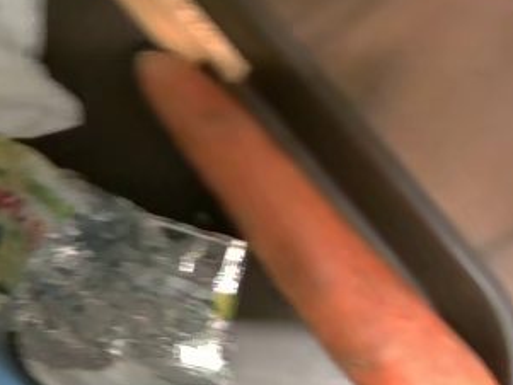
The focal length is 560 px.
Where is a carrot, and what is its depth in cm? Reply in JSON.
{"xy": [406, 358], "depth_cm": 13.2}
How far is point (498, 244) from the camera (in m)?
0.158
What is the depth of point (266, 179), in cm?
13.9
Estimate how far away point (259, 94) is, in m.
0.159
